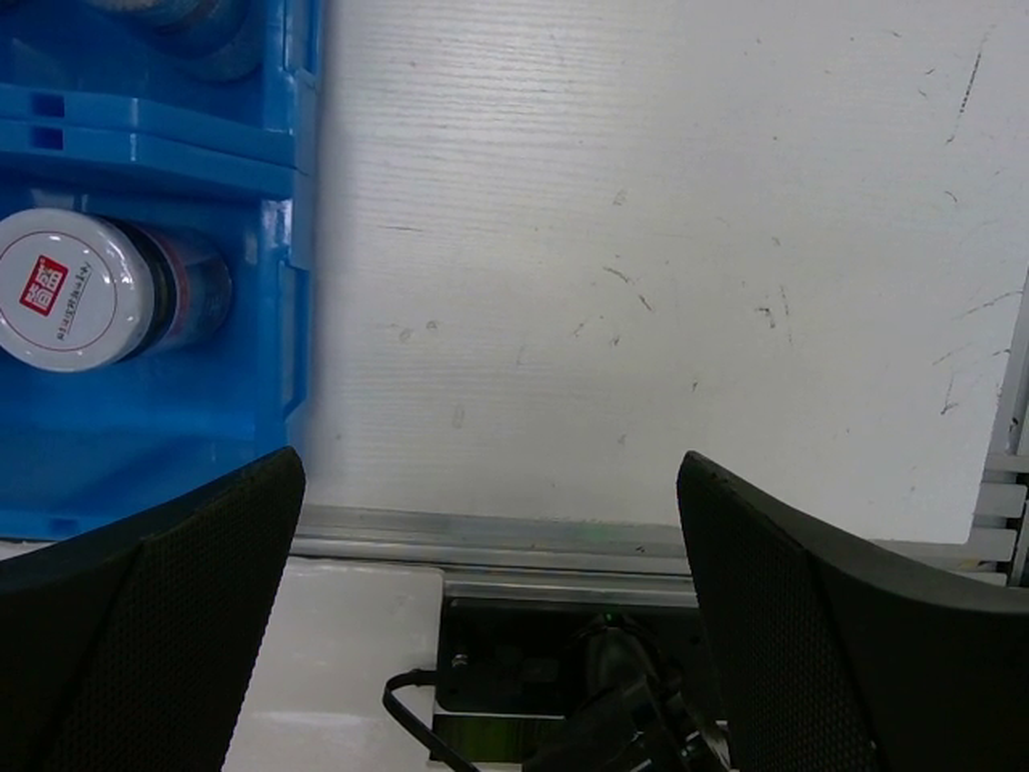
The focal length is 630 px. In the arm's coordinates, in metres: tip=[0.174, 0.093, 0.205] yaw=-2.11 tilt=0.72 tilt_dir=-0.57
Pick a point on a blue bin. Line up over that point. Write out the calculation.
Blue bin: pixel (76, 68)
Spot straight below the gripper: (494, 366)
Offset right in the image ~ -0.204 m
Offset up in the image ~ 0.146 m
Image right, in the arm's axes = (cos(yaw), sin(yaw)) = (cos(-2.11), sin(-2.11)) = (-0.513, -0.858)
Image up, in the arm's axes = (-sin(yaw), cos(yaw)) = (0.858, -0.513)
Move = offset right * image right + offset up * image up = -0.204 * (-0.513, -0.858) + 0.146 * (0.858, -0.513) = (0.230, 0.100) m
New position = tip + move = (0.174, 0.093) + (0.230, 0.100) = (0.404, 0.193) m
Length of the move = sqrt(0.230**2 + 0.100**2) = 0.251 m
Lined up before the move (within 0.02 m)? 0.251 >= 0.02, so no
